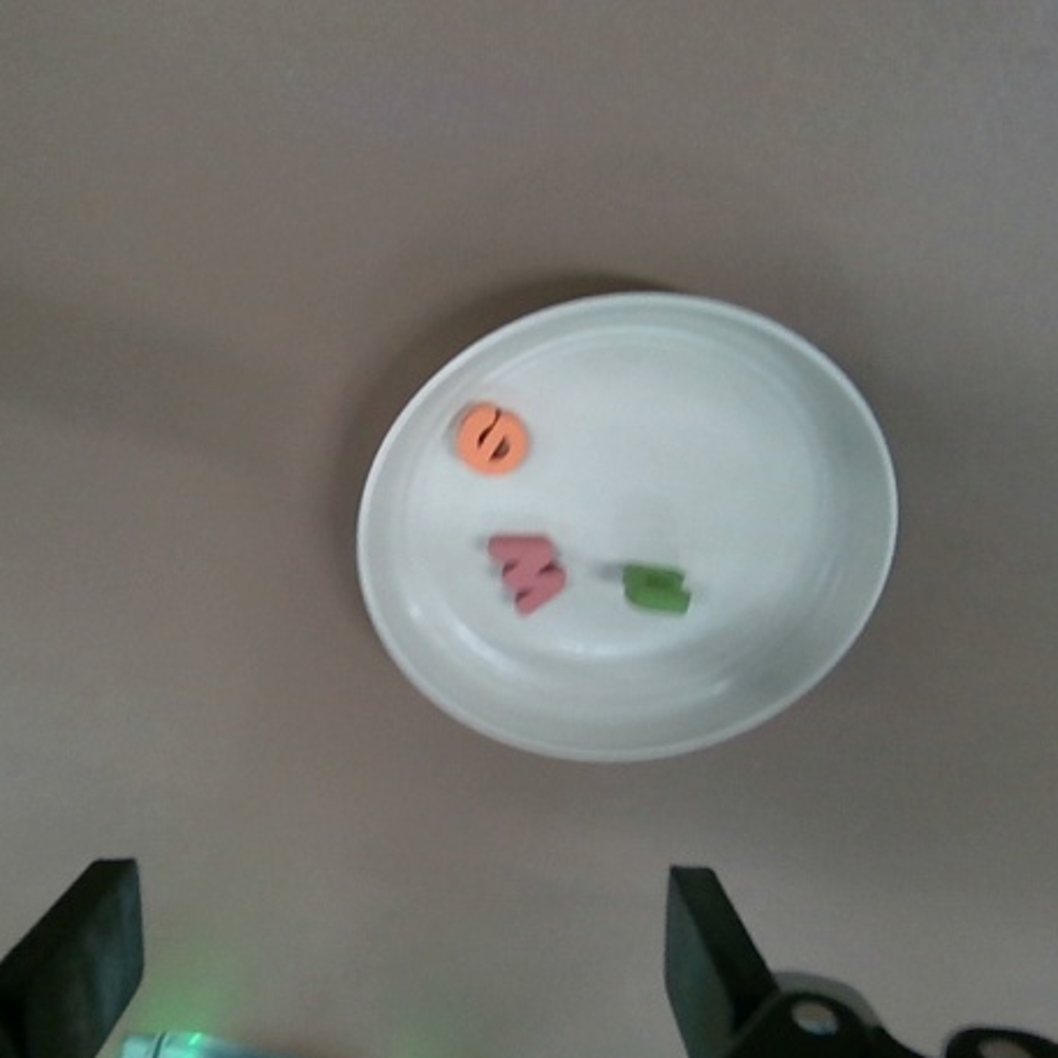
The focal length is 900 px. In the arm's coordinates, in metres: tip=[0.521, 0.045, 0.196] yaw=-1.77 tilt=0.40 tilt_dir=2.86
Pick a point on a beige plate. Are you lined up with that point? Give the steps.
Beige plate: pixel (755, 438)
Going straight down, the gripper lands at: (454, 462)
Error right in the picture ≈ 0.110 m
Error up in the picture ≈ 0.009 m
Picture right, in the arm's axes = (cos(yaw), sin(yaw)) = (cos(-1.77), sin(-1.77)) = (-0.198, -0.980)
Picture up, in the arm's axes = (-sin(yaw), cos(yaw)) = (0.980, -0.198)
Move = error right × picture right + error up × picture up = 0.110 × (-0.198, -0.980) + 0.009 × (0.980, -0.198) = (-0.013, -0.110) m
Goal = tip + move = (0.521, 0.045) + (-0.013, -0.110) = (0.508, -0.065) m
Distance to move = √((-0.013)² + (-0.110)²) = 0.111 m
Lined up (within 0.02 m)? 0.111 ≥ 0.02, so no
